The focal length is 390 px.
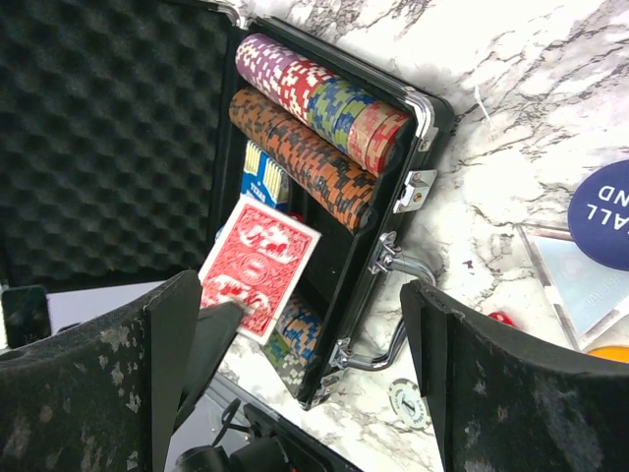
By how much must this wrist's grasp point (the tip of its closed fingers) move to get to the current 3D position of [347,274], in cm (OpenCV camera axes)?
(2.6, 0.5, 11.5)

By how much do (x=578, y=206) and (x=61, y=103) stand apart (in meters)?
0.37

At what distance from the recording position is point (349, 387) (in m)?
0.36

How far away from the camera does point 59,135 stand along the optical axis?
326 mm

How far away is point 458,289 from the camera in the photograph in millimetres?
245

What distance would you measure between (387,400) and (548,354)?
0.27 metres

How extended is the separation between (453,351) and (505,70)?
0.539 feet

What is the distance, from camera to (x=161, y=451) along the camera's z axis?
114mm

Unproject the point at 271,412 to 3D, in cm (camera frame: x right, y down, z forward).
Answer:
(-6.1, 23.0, 50.7)

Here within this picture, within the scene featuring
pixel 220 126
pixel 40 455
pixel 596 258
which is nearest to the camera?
pixel 40 455

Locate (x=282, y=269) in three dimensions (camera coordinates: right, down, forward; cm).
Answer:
(-2.5, 2.2, 27.4)

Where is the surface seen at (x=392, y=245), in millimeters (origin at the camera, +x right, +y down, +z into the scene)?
(48, 4, 246)

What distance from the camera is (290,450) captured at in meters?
0.46

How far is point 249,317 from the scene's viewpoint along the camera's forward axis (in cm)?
26.9

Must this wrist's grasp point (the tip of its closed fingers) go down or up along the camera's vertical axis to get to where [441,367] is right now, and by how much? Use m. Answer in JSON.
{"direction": "down", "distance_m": 0.018}

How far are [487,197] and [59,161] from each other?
35.1 cm

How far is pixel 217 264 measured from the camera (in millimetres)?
271

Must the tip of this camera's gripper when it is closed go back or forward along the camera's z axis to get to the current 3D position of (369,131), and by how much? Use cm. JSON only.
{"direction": "forward", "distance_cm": 6.9}

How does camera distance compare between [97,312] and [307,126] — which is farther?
[97,312]

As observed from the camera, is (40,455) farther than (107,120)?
No

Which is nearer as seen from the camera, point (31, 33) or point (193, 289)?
point (193, 289)

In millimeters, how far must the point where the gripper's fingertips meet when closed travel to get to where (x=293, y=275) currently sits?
126

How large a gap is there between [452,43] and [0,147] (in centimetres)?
35.4

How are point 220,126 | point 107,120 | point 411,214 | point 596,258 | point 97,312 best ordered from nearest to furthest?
point 596,258, point 411,214, point 107,120, point 220,126, point 97,312

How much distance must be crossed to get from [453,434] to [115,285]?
42.7 cm

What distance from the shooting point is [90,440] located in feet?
0.26

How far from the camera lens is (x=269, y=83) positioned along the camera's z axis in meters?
0.28
